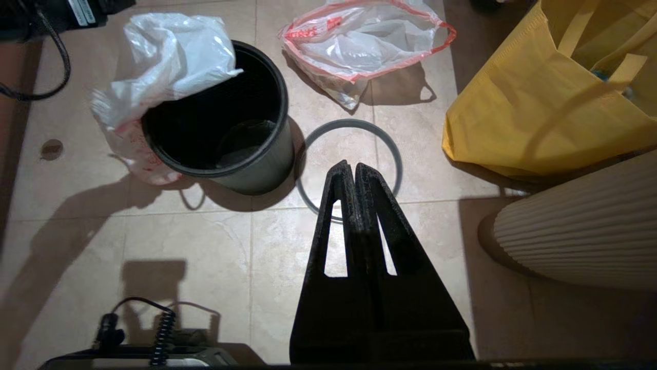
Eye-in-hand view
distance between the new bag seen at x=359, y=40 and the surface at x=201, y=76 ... 14 inches.
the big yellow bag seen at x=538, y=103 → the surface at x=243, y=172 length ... 19 inches.
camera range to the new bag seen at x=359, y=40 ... 29 inches.
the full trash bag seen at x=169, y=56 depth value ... 20 inches.
